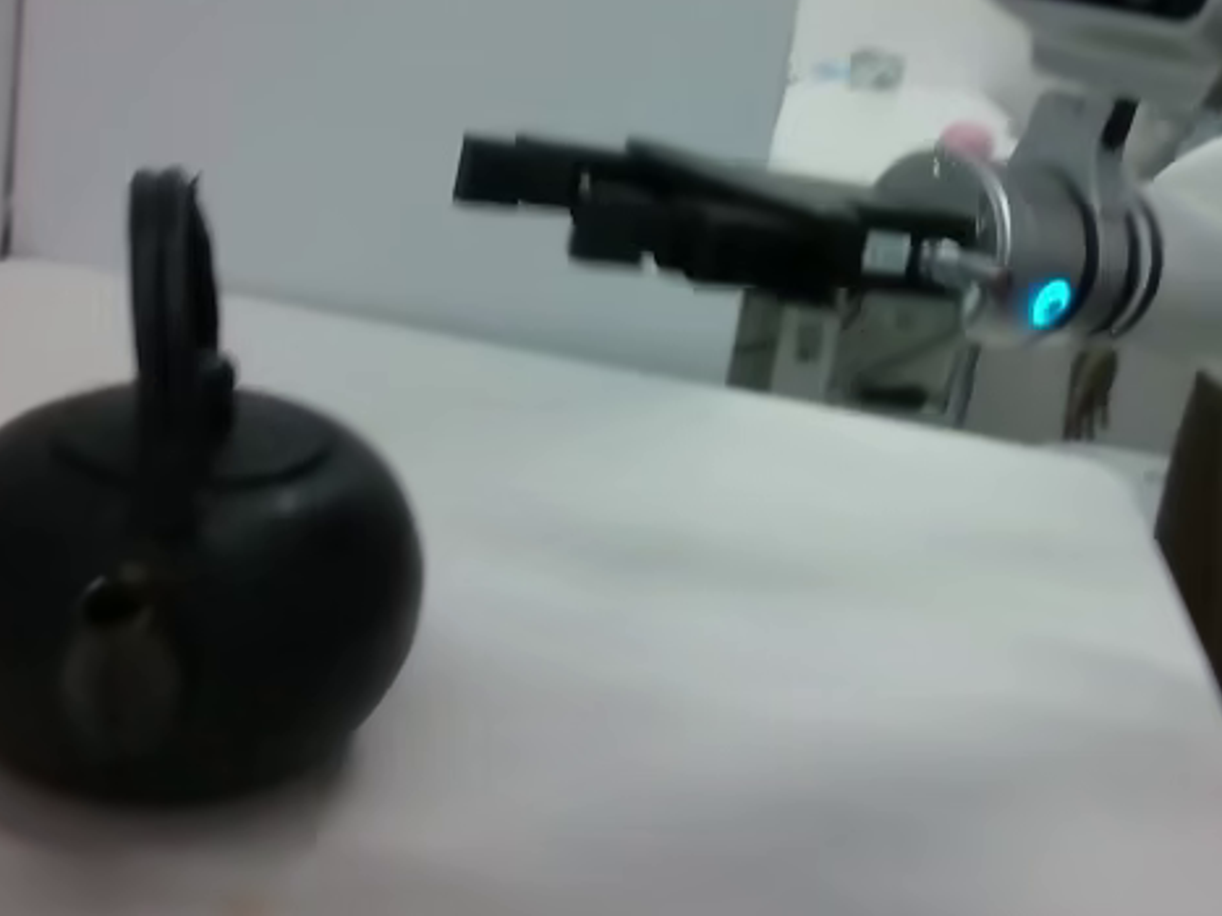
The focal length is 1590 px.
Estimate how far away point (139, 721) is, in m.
0.36
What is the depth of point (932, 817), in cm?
46.7
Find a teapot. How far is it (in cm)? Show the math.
Position in the image: (166, 574)
Endpoints: (14, 420), (404, 660)
Span in the image = √((404 − 14)² + (660 − 420)²) = 458 px
Physical span ≈ 11.6 cm
Depth = focal length × physical span ÷ span in the image = 1590 × 11.6 ÷ 458 = 40.3 cm
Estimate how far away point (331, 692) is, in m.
0.39
